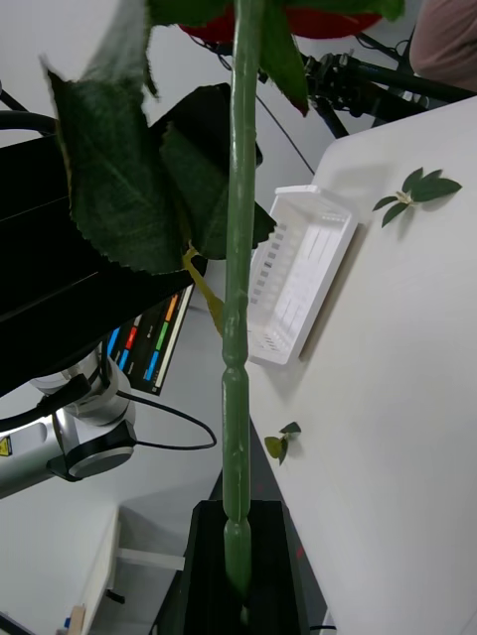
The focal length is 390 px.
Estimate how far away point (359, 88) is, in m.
1.005
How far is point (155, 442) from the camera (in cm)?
278.8
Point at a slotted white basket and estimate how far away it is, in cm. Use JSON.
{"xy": [298, 287], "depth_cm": 92.2}
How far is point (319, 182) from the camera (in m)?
1.033
